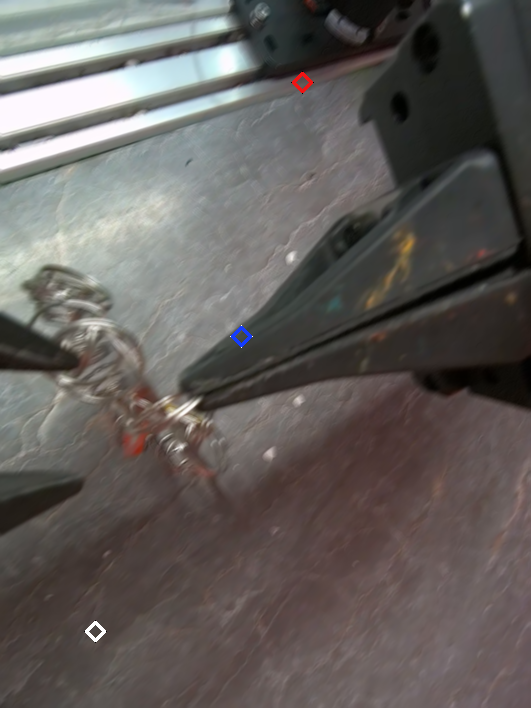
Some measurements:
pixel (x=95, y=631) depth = 228 mm.
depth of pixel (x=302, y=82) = 360 mm.
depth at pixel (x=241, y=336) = 105 mm.
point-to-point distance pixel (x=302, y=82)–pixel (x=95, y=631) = 439 mm.
